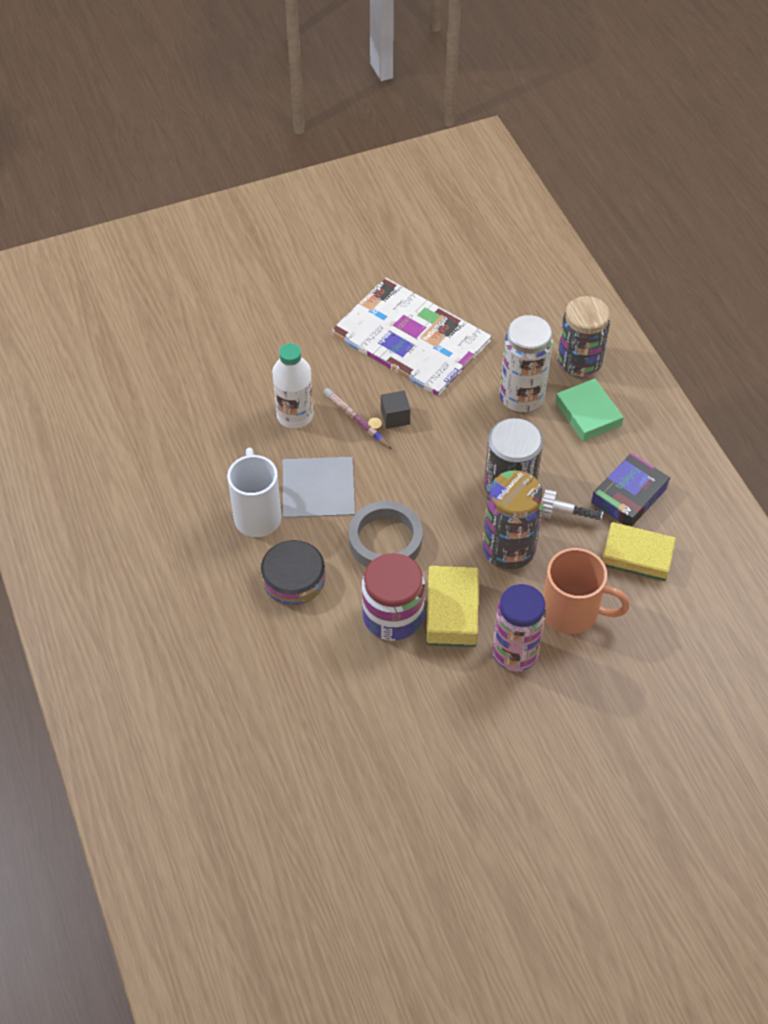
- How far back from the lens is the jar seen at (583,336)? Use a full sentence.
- The jar seen at (583,336) has a depth from the camera of 2.06 meters.
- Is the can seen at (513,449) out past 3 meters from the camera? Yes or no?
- no
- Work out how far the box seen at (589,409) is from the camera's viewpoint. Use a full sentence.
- In camera coordinates, the box seen at (589,409) has a depth of 2.07 meters.
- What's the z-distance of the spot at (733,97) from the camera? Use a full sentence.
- Looking through the camera, the spot at (733,97) is about 3.70 meters away.
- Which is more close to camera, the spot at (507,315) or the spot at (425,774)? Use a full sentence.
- Between the spot at (507,315) and the spot at (425,774), the one closer to the camera is the spot at (425,774).
